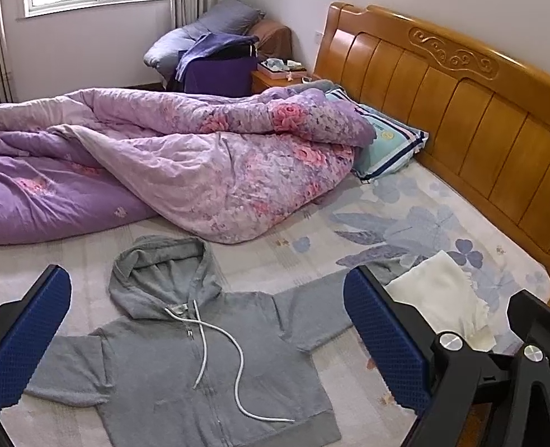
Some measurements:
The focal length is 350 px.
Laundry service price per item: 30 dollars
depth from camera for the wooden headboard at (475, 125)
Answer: Along the camera's viewing axis, the wooden headboard at (475, 125) is 46.2 inches out.
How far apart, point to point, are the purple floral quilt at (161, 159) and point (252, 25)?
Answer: The distance separating the purple floral quilt at (161, 159) and point (252, 25) is roughly 78.7 inches.
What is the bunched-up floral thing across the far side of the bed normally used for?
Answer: It is normally used to keep someone warm while they sleep.
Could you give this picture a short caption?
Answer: A grey hoodie spread out on a bed beside a rumpled floral quilt.
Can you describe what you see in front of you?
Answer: I see a grey hooded top with a pale cord laid out on a bed, with a rumpled pink and purple floral quilt behind it, a wooden headboard to the right, and dark gripper parts at the edges of the view.
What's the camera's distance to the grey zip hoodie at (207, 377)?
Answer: Measured from the camera, the grey zip hoodie at (207, 377) is 26.6 inches away.
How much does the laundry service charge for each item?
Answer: 30 dollars
